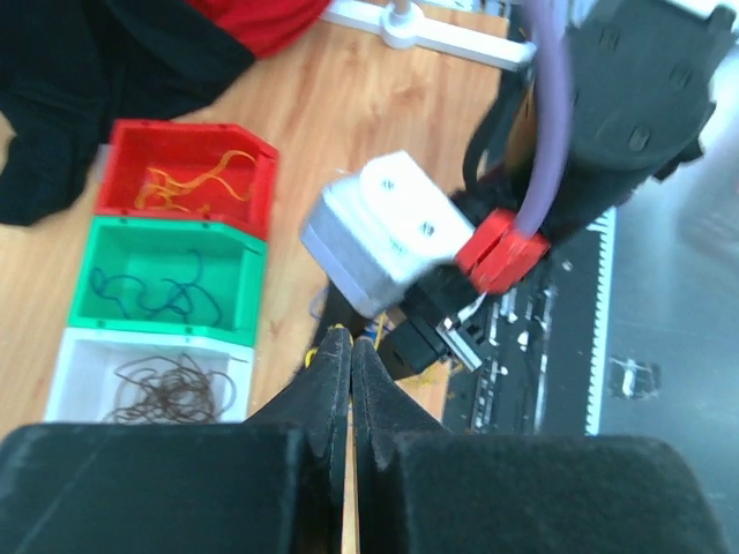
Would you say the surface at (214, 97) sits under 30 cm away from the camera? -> No
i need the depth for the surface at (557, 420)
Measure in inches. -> 21.4
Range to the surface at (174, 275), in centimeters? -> 57.9
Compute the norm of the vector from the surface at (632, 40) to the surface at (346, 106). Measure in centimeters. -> 52.8
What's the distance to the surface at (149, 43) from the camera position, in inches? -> 23.2
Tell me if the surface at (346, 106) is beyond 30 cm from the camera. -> Yes
